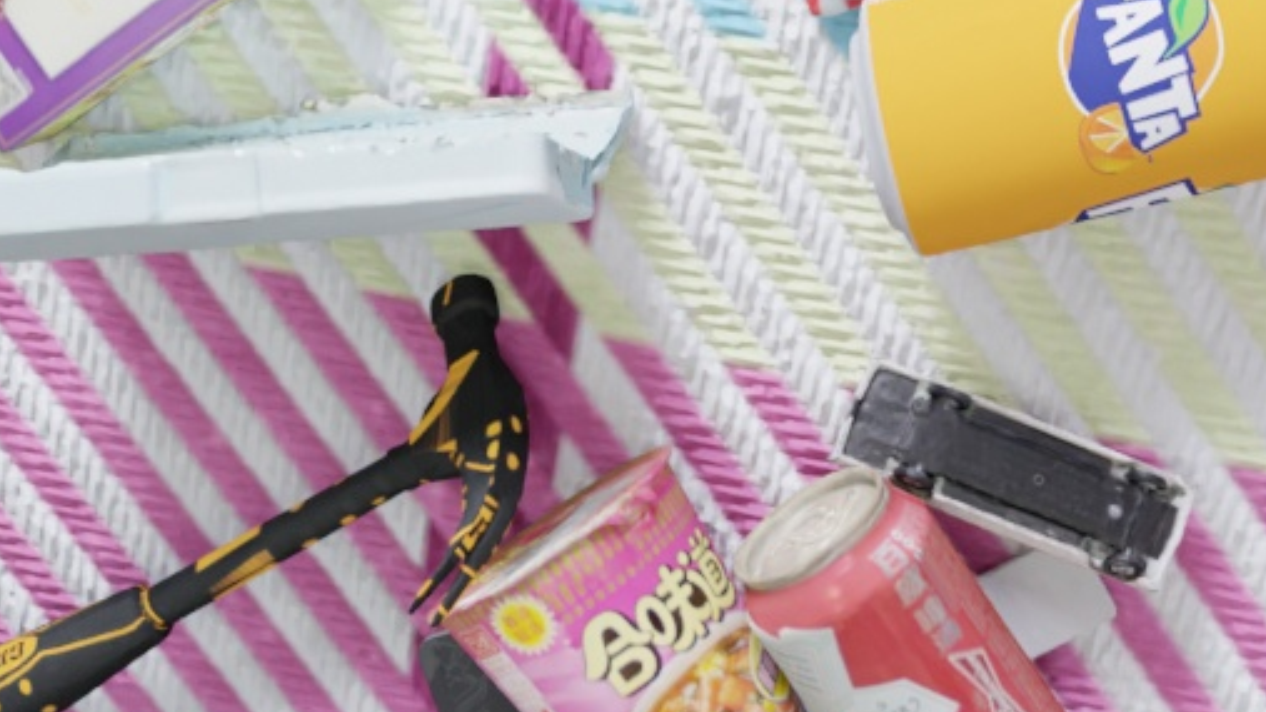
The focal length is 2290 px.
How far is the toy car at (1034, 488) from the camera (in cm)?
73.6
